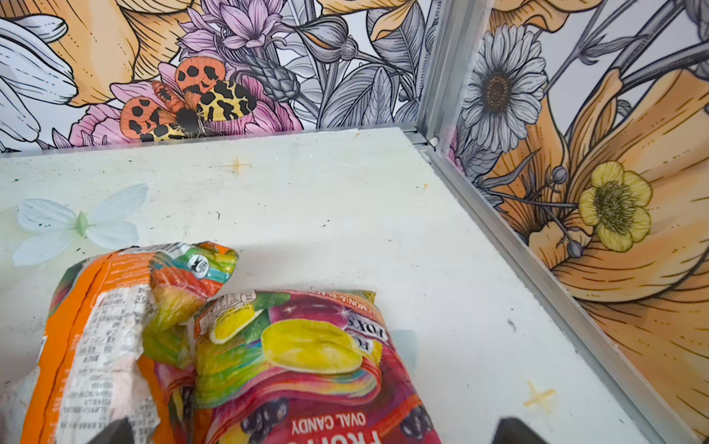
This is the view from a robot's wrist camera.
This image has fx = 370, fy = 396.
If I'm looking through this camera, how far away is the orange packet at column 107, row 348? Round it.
5 inches

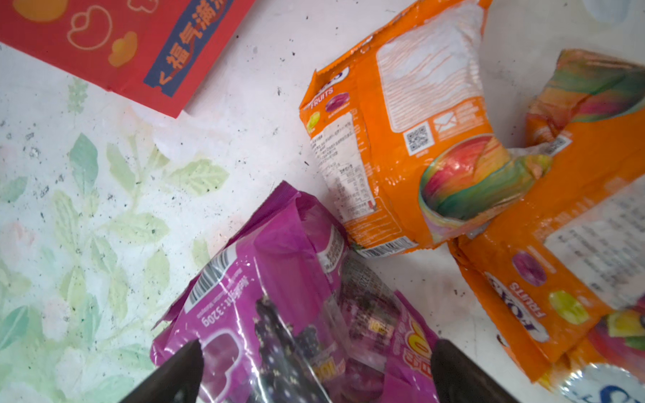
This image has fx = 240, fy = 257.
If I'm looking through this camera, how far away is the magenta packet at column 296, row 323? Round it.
4 inches

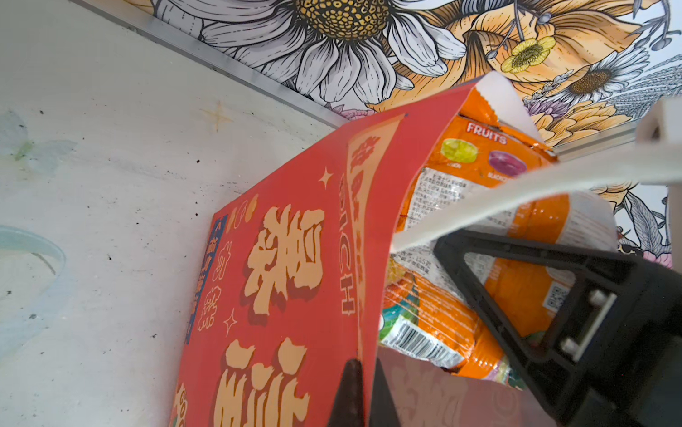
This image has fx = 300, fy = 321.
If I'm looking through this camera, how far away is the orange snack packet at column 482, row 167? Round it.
6 inches

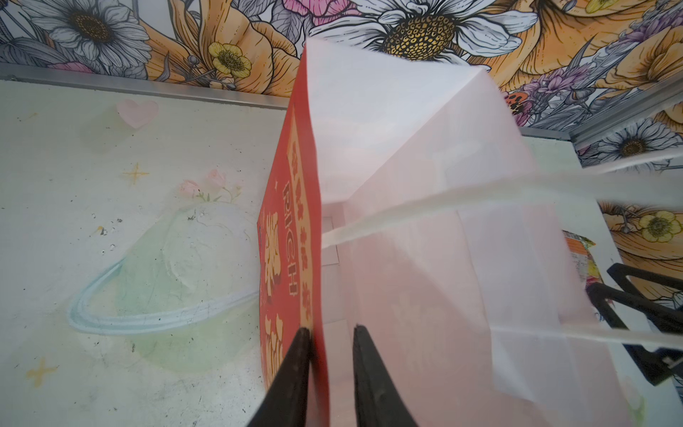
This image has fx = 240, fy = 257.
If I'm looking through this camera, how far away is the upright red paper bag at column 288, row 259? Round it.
5 inches

